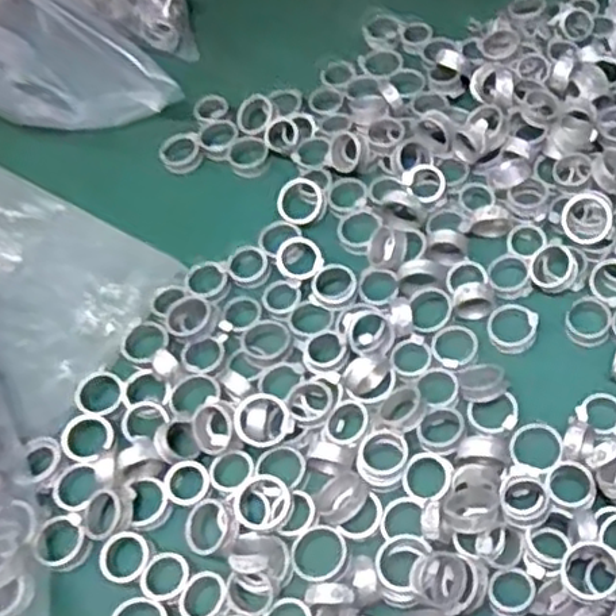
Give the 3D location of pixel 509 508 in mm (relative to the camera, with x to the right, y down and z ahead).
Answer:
(94, 94, 386)

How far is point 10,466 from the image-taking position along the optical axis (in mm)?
467

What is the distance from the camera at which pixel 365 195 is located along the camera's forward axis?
0.521m

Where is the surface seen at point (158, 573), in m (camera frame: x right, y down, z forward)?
(-0.069, 0.129, 0.431)

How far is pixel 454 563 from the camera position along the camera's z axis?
387 mm

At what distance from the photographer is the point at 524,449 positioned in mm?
418

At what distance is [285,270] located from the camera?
504 mm

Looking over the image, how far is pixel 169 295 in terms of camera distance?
513mm

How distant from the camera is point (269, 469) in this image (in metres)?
0.450

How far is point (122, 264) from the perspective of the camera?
1.705 feet

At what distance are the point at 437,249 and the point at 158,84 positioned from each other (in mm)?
205

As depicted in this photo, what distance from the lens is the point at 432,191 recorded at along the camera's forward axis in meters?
0.513

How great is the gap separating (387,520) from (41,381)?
0.696 ft

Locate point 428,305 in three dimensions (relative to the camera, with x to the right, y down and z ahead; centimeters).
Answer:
(6.9, -0.1, 48.2)

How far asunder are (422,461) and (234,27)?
0.359 metres
